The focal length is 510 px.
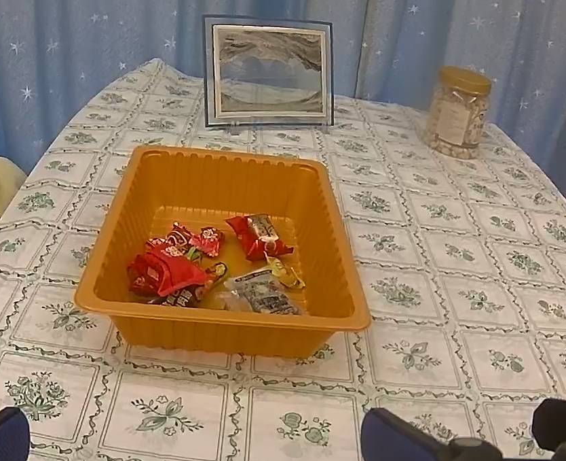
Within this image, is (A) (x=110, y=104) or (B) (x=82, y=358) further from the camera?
(A) (x=110, y=104)

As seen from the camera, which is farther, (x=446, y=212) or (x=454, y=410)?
(x=446, y=212)

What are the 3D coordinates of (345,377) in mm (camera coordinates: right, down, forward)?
(53, 118, 402)

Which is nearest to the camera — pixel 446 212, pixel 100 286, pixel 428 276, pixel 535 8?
pixel 100 286

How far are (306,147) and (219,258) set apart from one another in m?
0.316

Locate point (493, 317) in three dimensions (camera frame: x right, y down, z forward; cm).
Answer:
(22.6, 8.4, 49.8)

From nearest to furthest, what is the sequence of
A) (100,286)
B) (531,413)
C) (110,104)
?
(100,286) < (531,413) < (110,104)

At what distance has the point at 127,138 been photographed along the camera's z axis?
709 millimetres

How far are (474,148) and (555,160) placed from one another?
532mm

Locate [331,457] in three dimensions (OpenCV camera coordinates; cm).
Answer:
(3.9, 15.9, 33.3)

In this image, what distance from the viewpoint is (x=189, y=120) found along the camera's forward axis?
2.607ft

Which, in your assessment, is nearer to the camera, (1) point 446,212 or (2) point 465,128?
(1) point 446,212

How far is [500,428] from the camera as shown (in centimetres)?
37.5

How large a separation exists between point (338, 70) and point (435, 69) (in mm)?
241

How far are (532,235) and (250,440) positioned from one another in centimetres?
51.9

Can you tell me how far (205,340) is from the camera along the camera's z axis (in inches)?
15.02

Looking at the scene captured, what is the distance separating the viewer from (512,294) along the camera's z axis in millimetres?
537

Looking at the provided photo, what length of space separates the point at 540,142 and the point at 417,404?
3.433ft

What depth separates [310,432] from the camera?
35.0cm

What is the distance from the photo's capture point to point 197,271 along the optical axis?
42.1 centimetres

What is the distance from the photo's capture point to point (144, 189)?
1.720ft

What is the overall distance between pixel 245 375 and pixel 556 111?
1.133 meters

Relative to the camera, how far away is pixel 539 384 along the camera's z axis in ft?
1.384
